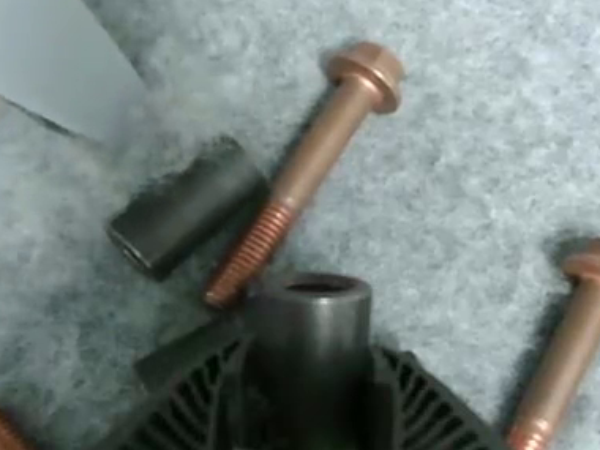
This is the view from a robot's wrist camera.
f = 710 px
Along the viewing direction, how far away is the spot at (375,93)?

170 millimeters

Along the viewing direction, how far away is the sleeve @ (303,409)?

112 millimeters

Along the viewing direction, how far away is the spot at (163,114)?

175 millimeters

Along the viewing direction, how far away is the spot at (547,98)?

182 millimeters

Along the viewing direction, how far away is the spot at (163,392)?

109 millimeters

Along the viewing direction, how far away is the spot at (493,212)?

169 millimeters

